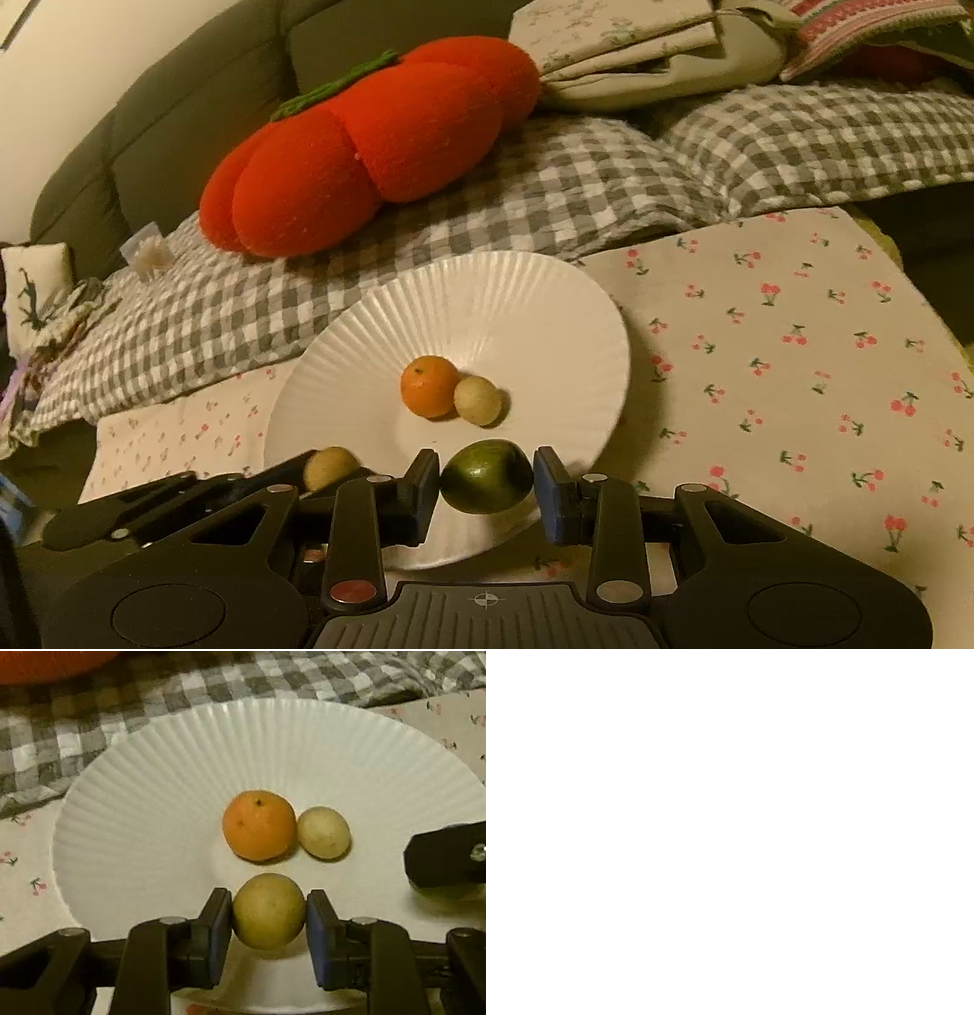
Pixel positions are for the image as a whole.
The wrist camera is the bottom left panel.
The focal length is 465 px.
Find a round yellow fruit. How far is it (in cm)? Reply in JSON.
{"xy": [268, 912], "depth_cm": 13.9}
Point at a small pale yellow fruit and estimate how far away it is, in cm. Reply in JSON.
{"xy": [324, 832], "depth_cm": 22.6}
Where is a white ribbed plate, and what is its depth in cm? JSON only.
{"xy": [164, 821], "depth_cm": 23.9}
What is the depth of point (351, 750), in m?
0.276
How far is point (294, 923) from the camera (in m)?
0.140
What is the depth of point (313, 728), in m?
0.287
